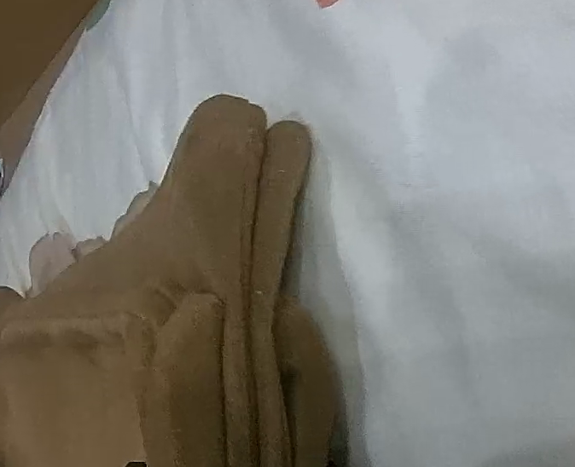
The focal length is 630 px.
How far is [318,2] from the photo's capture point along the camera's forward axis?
0.180 m

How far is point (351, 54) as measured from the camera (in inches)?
6.48

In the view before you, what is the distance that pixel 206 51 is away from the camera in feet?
0.765

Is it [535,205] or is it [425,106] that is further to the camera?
[425,106]

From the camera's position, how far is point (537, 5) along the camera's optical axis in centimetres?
11.8

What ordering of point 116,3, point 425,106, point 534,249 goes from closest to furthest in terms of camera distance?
point 534,249 < point 425,106 < point 116,3

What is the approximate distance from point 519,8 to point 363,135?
52 mm

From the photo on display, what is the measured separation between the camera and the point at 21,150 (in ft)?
1.815

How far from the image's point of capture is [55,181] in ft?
1.190

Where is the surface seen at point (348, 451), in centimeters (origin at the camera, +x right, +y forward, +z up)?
(1.5, 14.2, -5.1)

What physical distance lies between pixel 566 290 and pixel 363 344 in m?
0.053

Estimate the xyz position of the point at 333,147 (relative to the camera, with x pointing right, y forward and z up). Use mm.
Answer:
(12, 166, 23)

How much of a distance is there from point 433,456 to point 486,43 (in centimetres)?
8.8

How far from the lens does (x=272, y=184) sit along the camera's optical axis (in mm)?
146

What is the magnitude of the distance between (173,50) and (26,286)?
0.202m

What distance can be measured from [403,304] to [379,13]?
7.6 cm

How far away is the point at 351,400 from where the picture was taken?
145mm

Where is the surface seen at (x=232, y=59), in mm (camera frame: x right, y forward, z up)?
(-18, 217, 62)

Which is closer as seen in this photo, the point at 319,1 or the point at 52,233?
the point at 319,1

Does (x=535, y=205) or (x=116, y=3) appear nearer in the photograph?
(x=535, y=205)

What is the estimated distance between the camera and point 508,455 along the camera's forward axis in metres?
0.109

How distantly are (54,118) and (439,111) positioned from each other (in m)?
0.313

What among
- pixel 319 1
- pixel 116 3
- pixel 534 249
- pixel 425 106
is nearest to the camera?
pixel 534 249
